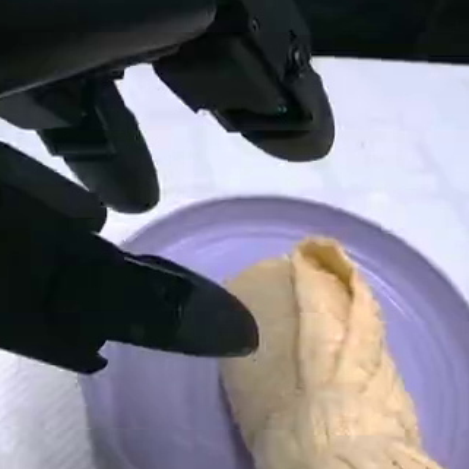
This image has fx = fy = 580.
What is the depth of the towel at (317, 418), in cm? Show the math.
True size ≈ 6.2 cm
Opposite edges: (249, 452), (401, 377)
Size in the image = √((401 - 249)² + (452 - 377)²) = 169 px
Depth = focal length × true size / size in the image = 580 × 6.2 / 169 = 21.3 cm
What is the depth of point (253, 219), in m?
0.356
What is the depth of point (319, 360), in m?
0.210
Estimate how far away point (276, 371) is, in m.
0.219
